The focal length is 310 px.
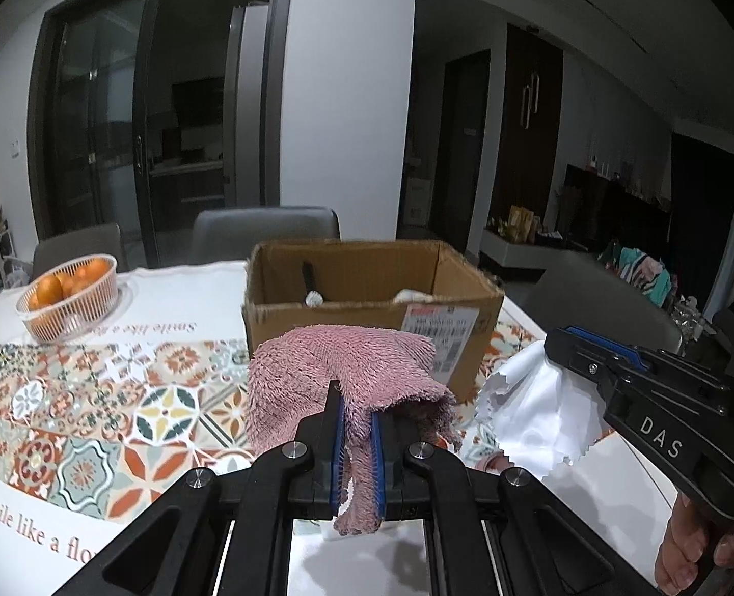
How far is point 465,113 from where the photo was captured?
263.0 centimetres

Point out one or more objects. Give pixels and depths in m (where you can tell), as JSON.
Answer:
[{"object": "fuzzy pink cloth", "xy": [341, 367], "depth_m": 0.120}, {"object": "patterned tile mat", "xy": [81, 408]}, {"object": "open cardboard box", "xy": [371, 291], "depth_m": 0.398}]

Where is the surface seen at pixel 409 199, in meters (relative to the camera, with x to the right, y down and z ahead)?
(0.501, -1.151, 3.502)

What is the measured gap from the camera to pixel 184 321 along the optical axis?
1.458 feet

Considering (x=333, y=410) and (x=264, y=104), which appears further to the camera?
(x=264, y=104)

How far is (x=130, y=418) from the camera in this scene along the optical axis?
26.6 cm

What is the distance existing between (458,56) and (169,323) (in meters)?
3.530

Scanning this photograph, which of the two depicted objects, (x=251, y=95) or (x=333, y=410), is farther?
(x=251, y=95)

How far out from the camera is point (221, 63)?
7.697ft

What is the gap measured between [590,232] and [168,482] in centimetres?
350.3

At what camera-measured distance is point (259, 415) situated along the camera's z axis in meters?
0.112

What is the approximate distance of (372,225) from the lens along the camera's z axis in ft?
5.041

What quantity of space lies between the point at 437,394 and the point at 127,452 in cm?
32.7

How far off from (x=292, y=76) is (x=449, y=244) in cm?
248.9

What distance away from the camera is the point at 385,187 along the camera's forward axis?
1.457 metres

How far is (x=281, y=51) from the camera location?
1029mm

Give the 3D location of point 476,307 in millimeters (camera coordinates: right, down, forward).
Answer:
(98, 8, 268)

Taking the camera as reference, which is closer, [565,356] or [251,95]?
[565,356]
